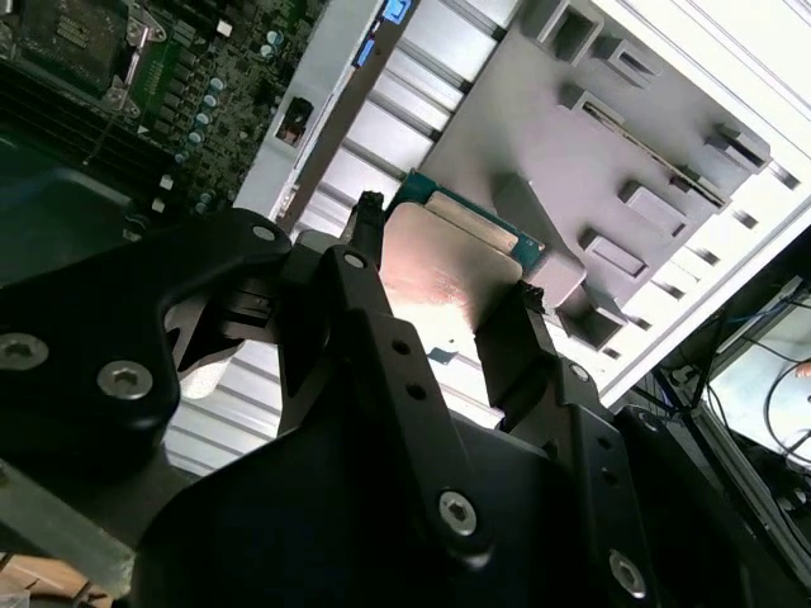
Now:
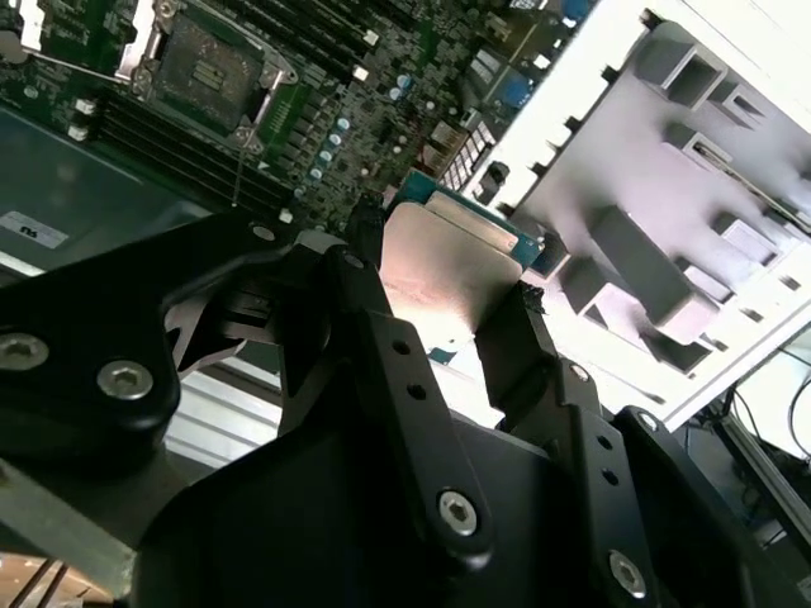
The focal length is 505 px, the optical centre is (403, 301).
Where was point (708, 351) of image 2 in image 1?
[619, 326]
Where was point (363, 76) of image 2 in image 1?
[226, 31]
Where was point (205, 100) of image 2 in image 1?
[73, 59]
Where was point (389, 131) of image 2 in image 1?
[266, 92]
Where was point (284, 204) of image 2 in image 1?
[164, 170]
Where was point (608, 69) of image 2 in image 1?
[498, 28]
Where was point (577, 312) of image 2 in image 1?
hidden
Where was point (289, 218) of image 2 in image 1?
[170, 184]
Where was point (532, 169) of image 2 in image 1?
[430, 135]
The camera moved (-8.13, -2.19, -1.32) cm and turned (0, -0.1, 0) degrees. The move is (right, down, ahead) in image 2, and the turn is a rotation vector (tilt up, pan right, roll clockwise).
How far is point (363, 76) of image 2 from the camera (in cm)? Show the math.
Match in image 1: (226, 31)
Lens distortion: small
Corrected for the turn = (226, 31) rotated by (0, 0.1, 0) degrees = (227, 31)
Parallax in x = 227 − 363 = -136 px
Pixels from centre = 227 − 403 = -176 px
Depth = (focal length × move right − pixels from centre × move ahead) ÷ parallax = (505 × (-8.13) − (-176) × (-1.32)) ÷ (-136) = (-4105.65 − 232.32) ÷ (-136) = -4337.97 ÷ (-136) = 31.9 cm
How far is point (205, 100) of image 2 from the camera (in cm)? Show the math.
Match in image 1: (73, 59)
Lens distortion: small
Corrected for the turn = (73, 59) rotated by (0, 0.1, 0) degrees = (74, 59)
Parallax in x = 74 − 205 = -131 px
Pixels from centre = 74 − 403 = -329 px
Depth = (focal length × move right − pixels from centre × move ahead) ÷ parallax = (505 × (-8.13) − (-329) × (-1.32)) ÷ (-131) = (-4105.65 − 434.28) ÷ (-131) = -4539.93 ÷ (-131) = 34.7 cm
